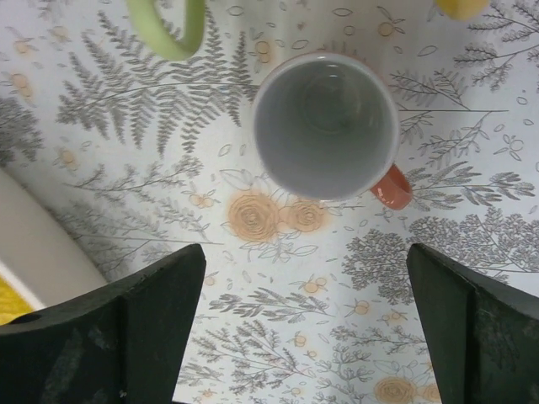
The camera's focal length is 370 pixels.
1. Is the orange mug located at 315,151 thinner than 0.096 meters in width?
Yes
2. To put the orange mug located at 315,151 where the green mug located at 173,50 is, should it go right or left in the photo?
Left
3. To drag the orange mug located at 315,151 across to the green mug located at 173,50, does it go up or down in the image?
Up
